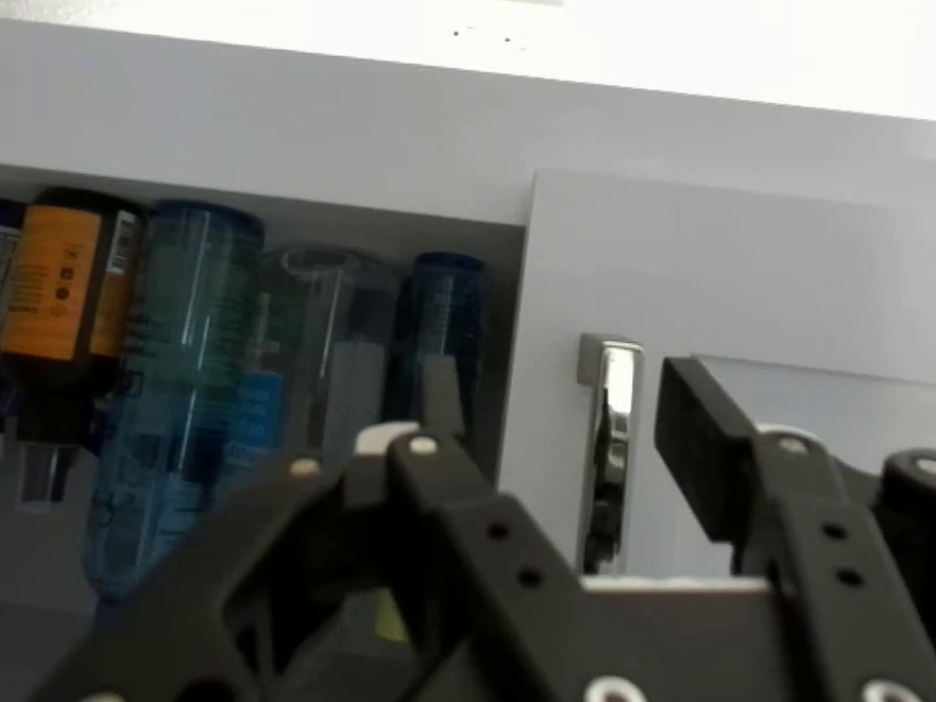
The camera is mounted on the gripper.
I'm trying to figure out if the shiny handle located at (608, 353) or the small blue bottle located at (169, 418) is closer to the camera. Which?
Closer: the shiny handle
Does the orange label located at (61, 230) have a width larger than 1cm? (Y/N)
Y
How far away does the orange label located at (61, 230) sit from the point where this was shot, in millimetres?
296mm from the camera.
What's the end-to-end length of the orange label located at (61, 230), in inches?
Best guess, 2.3in.
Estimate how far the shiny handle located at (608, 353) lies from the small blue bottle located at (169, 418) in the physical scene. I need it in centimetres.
Close to 16.9cm.
